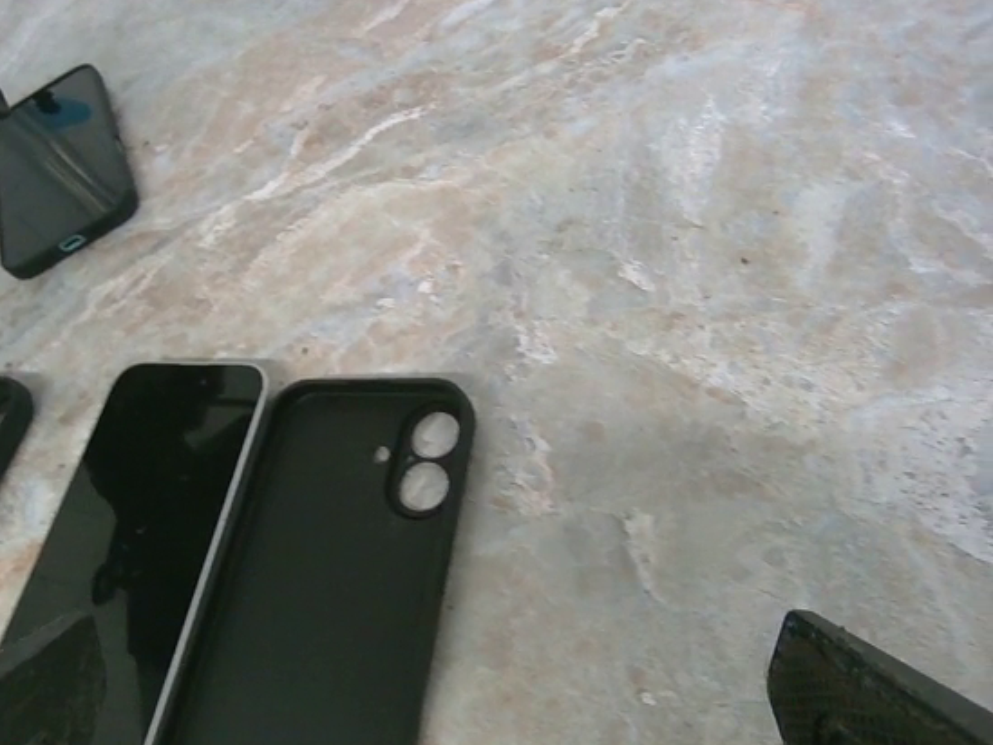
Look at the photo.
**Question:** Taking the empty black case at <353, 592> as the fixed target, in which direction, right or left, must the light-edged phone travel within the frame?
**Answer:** right

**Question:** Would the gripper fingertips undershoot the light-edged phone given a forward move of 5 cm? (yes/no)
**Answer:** yes

